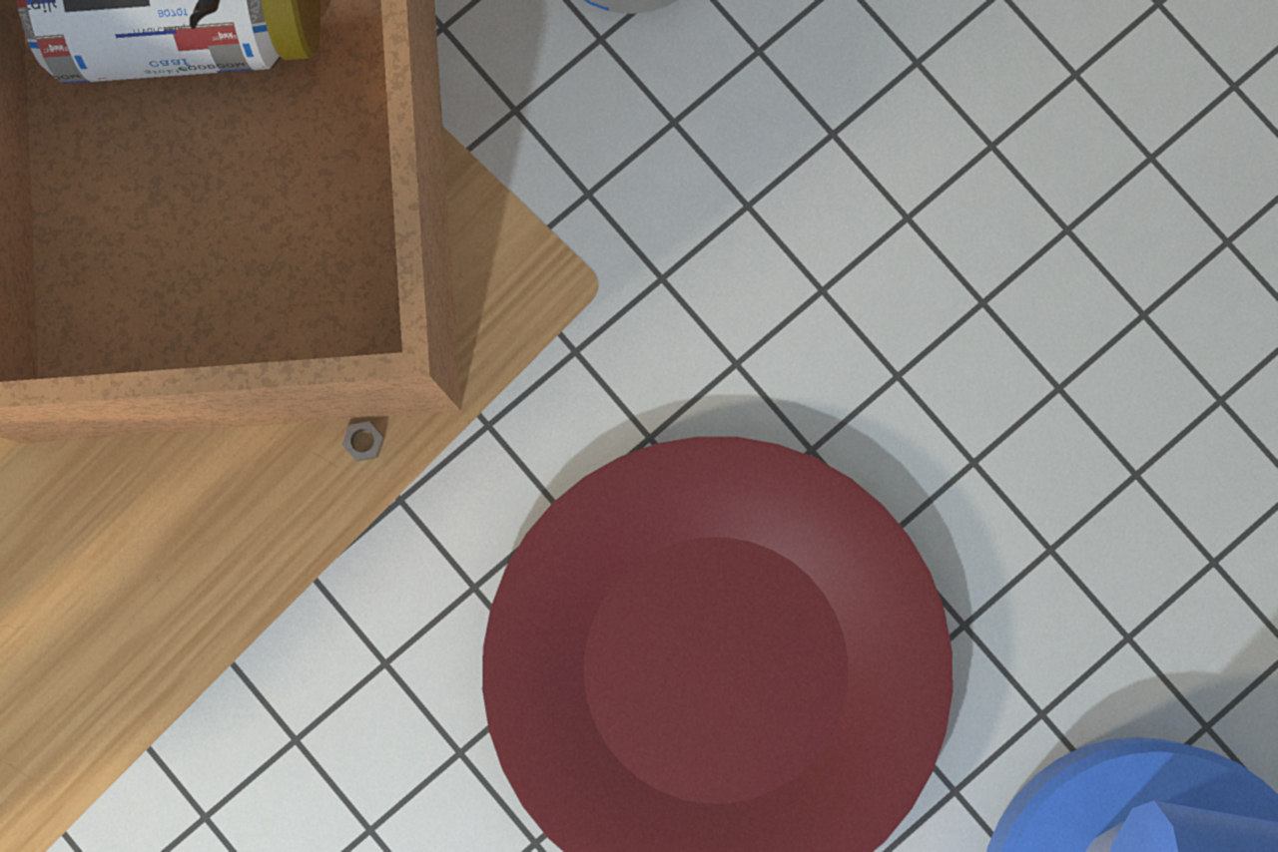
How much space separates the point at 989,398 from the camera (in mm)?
807

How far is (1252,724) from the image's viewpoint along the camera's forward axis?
792 mm

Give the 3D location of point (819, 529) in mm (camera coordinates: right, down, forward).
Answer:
(80, 46, 790)

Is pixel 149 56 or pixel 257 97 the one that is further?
pixel 257 97

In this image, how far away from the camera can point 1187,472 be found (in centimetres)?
80.4

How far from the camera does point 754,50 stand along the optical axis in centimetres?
82.4

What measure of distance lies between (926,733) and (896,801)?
32 mm

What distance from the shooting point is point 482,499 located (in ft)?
2.63

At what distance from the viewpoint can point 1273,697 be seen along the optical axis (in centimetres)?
79.3

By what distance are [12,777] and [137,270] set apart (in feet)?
0.77

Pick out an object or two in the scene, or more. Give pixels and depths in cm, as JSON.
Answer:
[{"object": "plate", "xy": [717, 657], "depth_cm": 79.1}]

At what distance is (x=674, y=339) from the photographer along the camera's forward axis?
0.81 m

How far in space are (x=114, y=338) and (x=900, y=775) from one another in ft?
1.32

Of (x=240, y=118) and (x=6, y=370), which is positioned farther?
(x=240, y=118)

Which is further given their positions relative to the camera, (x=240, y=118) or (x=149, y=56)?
(x=240, y=118)

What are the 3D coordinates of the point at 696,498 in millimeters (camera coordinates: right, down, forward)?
(26, 32, 792)

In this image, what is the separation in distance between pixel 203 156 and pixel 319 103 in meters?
0.06

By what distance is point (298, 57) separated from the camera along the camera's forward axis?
783mm
